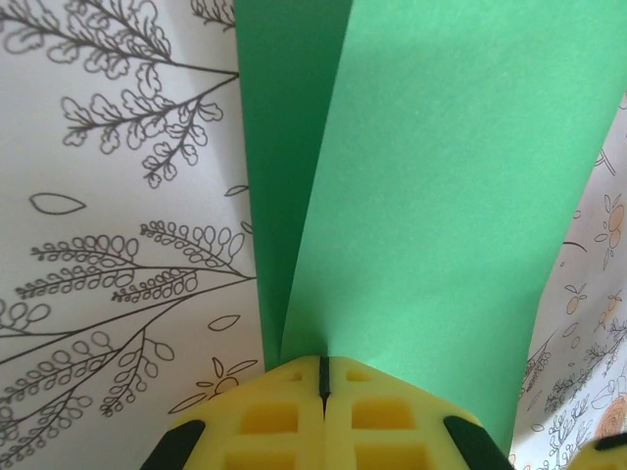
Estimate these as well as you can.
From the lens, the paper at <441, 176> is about 92 millimeters away.
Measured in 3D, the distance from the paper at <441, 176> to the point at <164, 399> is 79 millimeters.
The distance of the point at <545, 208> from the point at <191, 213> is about 107 millimeters.
